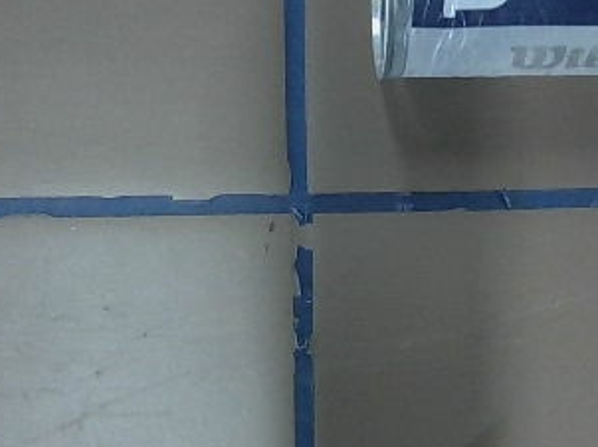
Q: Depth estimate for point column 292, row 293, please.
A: 0.464 meters
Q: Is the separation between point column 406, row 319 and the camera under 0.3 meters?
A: no
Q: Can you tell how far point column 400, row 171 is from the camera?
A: 0.459 meters
